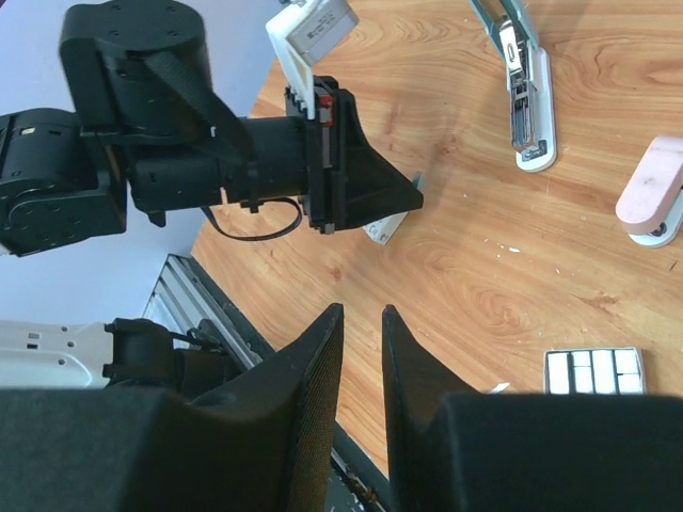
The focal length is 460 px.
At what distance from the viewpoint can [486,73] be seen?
39.8 centimetres

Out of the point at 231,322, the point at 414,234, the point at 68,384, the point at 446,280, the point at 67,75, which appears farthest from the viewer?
the point at 231,322

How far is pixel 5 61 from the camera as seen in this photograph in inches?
23.91

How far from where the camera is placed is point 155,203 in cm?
30.2

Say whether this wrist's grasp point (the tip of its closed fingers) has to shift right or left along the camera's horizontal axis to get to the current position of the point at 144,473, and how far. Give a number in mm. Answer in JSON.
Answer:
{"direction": "left", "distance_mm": 20}

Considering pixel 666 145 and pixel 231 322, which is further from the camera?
pixel 231 322

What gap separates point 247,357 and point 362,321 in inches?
7.37

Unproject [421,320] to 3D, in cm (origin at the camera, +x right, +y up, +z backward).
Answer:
(6.8, -5.5, -38.7)

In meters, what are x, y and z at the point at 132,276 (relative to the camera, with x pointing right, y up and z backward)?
(-0.347, -0.035, -0.798)

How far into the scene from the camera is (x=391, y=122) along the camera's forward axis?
477 mm

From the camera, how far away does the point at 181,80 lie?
0.244 m

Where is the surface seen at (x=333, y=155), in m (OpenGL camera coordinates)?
(-0.005, 0.068, -0.313)

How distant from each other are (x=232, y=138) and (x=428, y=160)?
0.676 ft

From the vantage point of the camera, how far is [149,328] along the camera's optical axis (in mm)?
507

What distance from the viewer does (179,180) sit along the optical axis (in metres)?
0.295

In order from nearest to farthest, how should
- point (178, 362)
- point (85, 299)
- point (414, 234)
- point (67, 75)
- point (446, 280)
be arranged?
point (67, 75) → point (446, 280) → point (414, 234) → point (178, 362) → point (85, 299)

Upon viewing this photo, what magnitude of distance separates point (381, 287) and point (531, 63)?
22.6cm

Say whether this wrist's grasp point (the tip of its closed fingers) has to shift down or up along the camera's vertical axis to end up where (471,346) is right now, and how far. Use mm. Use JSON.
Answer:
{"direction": "down", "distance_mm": 50}

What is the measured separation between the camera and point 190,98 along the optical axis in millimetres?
251

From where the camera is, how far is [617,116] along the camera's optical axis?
0.301 metres

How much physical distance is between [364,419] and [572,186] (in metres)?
0.259

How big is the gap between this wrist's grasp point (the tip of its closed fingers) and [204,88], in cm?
17.1

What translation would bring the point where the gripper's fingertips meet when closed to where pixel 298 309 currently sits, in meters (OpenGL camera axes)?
(-0.053, -0.041, -0.365)

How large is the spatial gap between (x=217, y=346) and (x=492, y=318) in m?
0.383

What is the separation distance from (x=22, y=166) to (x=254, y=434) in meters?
0.283

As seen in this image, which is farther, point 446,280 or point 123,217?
point 446,280

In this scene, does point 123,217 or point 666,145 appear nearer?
point 666,145
